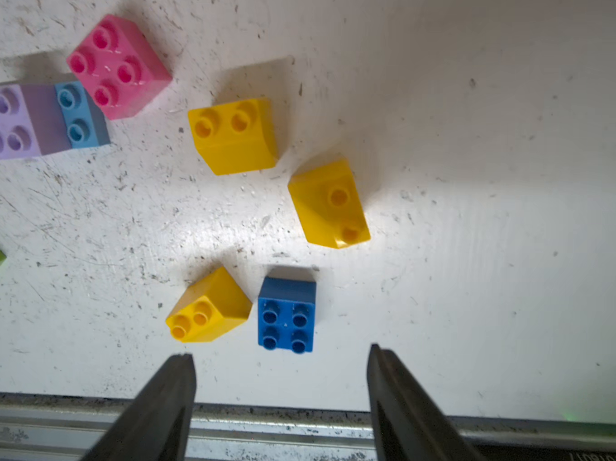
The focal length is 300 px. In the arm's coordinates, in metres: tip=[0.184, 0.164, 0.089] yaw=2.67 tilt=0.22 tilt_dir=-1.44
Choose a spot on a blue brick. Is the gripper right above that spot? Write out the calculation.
Blue brick: at (285, 303)
Spot straight below the gripper: (294, 251)
Offset right in the picture ~ -0.003 m
Offset up in the picture ~ -0.021 m
Picture right, in the arm's axes = (cos(yaw), sin(yaw)) = (cos(2.67), sin(2.67)) = (-0.891, 0.454)
Picture up, in the arm's axes = (-sin(yaw), cos(yaw)) = (-0.454, -0.891)
Move = offset right * picture right + offset up * picture up = -0.003 * (-0.891, 0.454) + (-0.021) * (-0.454, -0.891) = (0.012, 0.017) m
New position = tip + move = (0.184, 0.164) + (0.012, 0.017) = (0.196, 0.181) m
Distance to move = sqrt(0.012**2 + 0.017**2) = 0.021 m
Lined up (within 0.02 m)? 0.021 >= 0.02, so no
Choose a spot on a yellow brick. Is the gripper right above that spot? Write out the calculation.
Yellow brick: at (231, 129)
Spot straight below the gripper: (294, 251)
Offset right in the picture ~ -0.026 m
Offset up in the picture ~ 0.066 m
Picture right, in the arm's axes = (cos(yaw), sin(yaw)) = (cos(2.67), sin(2.67)) = (-0.891, 0.454)
Picture up, in the arm's axes = (-sin(yaw), cos(yaw)) = (-0.454, -0.891)
Move = offset right * picture right + offset up * picture up = -0.026 * (-0.891, 0.454) + 0.066 * (-0.454, -0.891) = (-0.007, -0.071) m
New position = tip + move = (0.184, 0.164) + (-0.007, -0.071) = (0.177, 0.093) m
Distance to move = sqrt((-0.007)**2 + (-0.071)**2) = 0.071 m
Lined up (within 0.02 m)? 0.071 >= 0.02, so no
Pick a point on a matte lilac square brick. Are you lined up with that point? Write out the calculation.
Matte lilac square brick: at (16, 114)
Spot straight below the gripper: (294, 251)
Offset right in the picture ~ -0.132 m
Offset up in the picture ~ 0.071 m
Picture right, in the arm's axes = (cos(yaw), sin(yaw)) = (cos(2.67), sin(2.67)) = (-0.891, 0.454)
Picture up, in the arm's axes = (-sin(yaw), cos(yaw)) = (-0.454, -0.891)
Move = offset right * picture right + offset up * picture up = -0.132 * (-0.891, 0.454) + 0.071 * (-0.454, -0.891) = (0.085, -0.123) m
New position = tip + move = (0.184, 0.164) + (0.085, -0.123) = (0.269, 0.041) m
Distance to move = sqrt(0.085**2 + (-0.123)**2) = 0.150 m
Lined up (within 0.02 m)? 0.150 >= 0.02, so no
